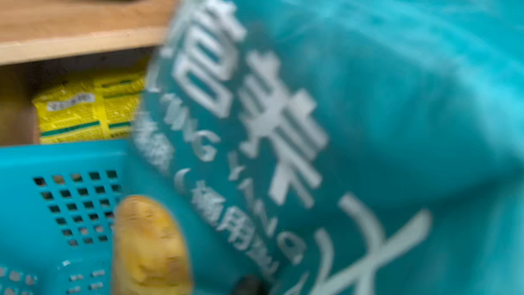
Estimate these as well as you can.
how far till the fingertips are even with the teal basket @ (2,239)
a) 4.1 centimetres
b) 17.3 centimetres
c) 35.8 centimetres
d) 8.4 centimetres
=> d) 8.4 centimetres
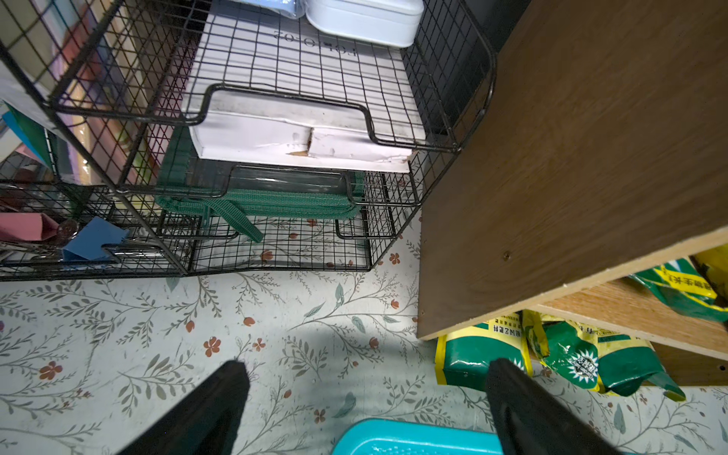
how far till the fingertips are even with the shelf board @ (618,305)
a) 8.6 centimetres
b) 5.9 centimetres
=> a) 8.6 centimetres
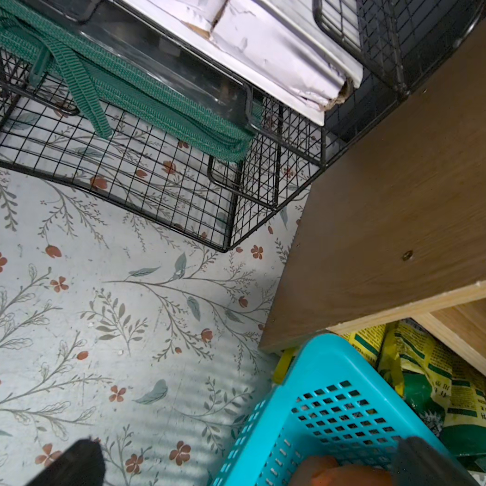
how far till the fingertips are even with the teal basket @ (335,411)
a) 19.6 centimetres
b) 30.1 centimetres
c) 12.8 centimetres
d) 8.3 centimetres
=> c) 12.8 centimetres
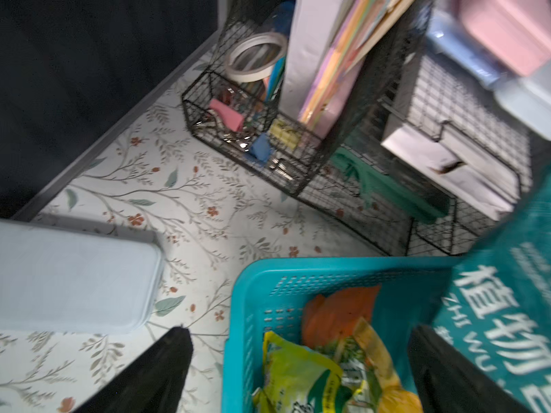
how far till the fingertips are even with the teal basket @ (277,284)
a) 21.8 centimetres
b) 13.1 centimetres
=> b) 13.1 centimetres
